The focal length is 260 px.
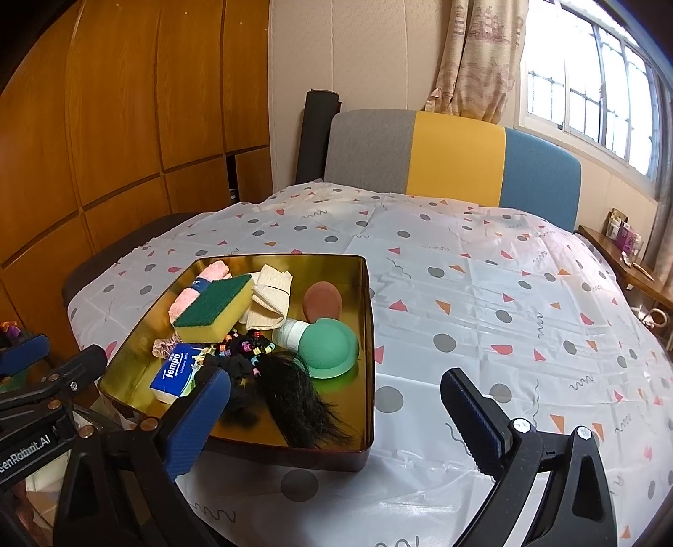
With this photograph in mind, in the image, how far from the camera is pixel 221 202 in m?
1.18

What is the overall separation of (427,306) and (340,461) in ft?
0.85

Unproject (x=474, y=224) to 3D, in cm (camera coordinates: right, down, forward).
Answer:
(42.1, -20.7, 68.0)

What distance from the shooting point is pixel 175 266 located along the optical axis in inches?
18.47

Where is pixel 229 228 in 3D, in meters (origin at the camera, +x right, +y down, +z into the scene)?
(-0.270, -0.167, 0.615)

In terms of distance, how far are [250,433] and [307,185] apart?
919mm

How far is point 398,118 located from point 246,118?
2.695 feet

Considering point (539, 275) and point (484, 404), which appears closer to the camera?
point (484, 404)

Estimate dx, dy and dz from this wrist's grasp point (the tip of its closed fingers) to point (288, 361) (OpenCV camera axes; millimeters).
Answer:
(-44, 27, 103)

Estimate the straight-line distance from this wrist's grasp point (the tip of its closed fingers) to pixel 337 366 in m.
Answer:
0.13

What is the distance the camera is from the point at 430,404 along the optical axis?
0.765 ft

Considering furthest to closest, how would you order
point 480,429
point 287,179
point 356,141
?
point 287,179 > point 356,141 > point 480,429

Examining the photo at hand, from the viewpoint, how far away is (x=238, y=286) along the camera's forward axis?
11.76 inches

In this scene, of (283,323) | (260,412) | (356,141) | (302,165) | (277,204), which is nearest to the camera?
(260,412)

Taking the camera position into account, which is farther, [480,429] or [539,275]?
[539,275]

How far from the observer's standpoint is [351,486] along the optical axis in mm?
168

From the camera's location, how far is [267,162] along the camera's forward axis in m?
1.41

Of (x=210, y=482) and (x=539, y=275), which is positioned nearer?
(x=210, y=482)

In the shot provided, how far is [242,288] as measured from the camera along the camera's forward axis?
0.30 m

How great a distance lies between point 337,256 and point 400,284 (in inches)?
4.44

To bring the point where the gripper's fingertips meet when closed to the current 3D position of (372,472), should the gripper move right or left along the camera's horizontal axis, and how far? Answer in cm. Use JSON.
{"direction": "right", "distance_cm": 3.1}

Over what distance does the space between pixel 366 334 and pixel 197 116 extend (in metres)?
1.21

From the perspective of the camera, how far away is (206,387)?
0.284ft

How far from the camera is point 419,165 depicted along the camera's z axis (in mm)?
895

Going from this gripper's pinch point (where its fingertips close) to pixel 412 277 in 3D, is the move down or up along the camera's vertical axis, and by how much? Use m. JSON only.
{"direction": "up", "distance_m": 0.063}

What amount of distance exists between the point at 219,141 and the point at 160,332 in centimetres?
113.4

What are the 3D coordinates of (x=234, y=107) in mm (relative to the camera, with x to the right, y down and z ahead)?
(-518, -962, 1014)
